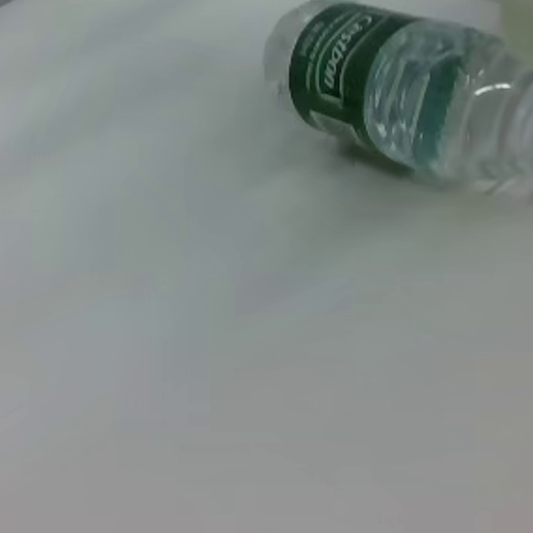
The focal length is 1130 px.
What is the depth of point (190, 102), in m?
0.621
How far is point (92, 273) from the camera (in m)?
0.504
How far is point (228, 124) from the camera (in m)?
0.581
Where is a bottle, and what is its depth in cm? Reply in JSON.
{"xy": [432, 94], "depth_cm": 42.4}
